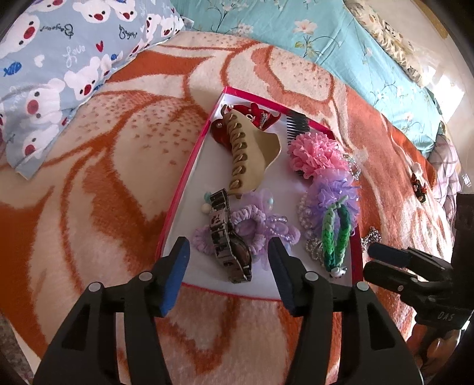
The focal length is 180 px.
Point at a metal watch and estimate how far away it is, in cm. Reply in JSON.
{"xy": [229, 245], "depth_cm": 13.6}
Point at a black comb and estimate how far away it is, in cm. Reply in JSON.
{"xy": [296, 124], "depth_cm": 27.4}
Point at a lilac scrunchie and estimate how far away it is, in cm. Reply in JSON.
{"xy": [254, 224], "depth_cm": 14.9}
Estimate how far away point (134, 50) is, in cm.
25.3
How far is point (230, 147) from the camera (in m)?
0.220
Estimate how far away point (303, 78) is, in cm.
39.3
